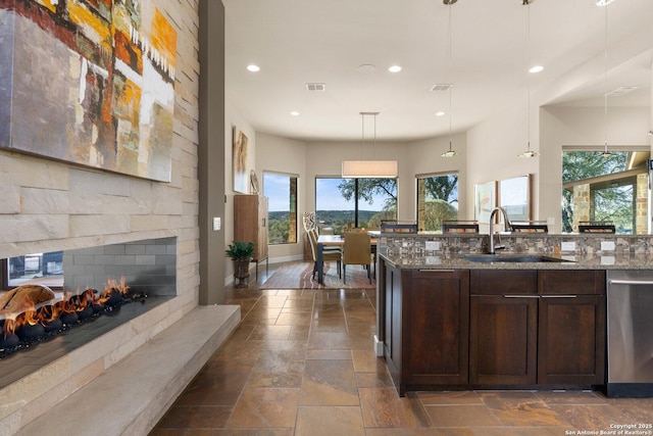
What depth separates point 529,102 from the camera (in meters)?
5.12

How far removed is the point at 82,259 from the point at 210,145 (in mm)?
1229

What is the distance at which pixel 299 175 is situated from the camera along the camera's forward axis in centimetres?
843

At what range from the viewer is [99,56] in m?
1.40

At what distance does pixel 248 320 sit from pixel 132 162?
2365 mm

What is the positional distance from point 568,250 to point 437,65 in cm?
282

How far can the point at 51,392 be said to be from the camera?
4.04ft

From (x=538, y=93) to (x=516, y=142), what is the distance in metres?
0.83

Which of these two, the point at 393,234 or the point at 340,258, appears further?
the point at 340,258

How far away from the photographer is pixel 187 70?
236cm

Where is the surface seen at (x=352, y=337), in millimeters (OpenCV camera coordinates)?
(252, 1159, 3076)

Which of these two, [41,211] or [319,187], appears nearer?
[41,211]

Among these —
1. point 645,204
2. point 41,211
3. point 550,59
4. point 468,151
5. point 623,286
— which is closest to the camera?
point 41,211

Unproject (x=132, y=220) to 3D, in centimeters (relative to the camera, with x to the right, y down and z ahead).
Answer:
(-106, 1, 174)

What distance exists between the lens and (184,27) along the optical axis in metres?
2.31

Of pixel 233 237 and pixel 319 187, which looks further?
pixel 319 187

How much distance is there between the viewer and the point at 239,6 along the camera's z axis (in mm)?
2994

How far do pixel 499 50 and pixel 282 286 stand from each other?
441 centimetres

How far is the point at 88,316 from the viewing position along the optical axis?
1.67 m

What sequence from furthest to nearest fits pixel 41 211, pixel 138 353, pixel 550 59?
pixel 550 59
pixel 138 353
pixel 41 211

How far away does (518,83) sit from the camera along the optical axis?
479 centimetres

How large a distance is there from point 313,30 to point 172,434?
11.9 ft

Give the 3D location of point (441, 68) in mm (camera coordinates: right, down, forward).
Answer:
(1549, -2010, 4277)
